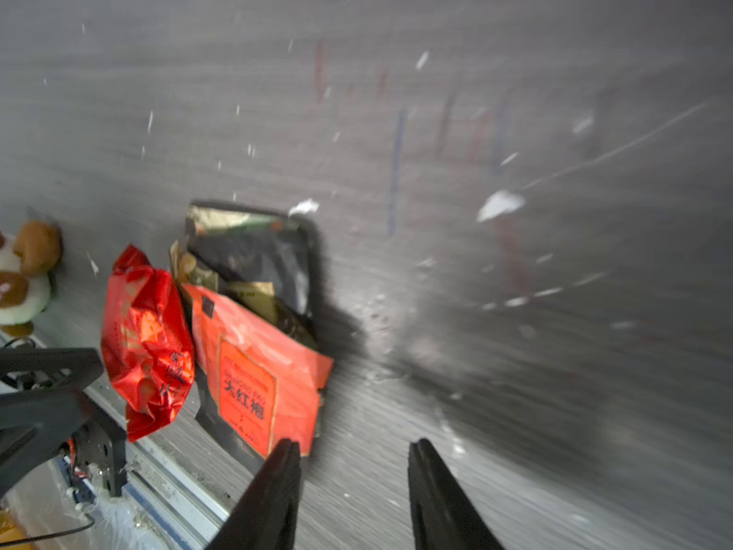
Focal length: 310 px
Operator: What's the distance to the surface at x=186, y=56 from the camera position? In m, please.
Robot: It's about 0.145m away.
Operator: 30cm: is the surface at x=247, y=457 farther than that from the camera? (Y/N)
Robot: N.
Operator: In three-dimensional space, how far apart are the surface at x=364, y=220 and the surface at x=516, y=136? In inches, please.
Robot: Looks like 2.1in.
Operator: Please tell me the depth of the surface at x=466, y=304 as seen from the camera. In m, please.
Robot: About 0.104m.
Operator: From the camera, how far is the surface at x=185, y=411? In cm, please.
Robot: Its depth is about 20.7cm.
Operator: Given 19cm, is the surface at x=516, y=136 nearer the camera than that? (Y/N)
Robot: Y.
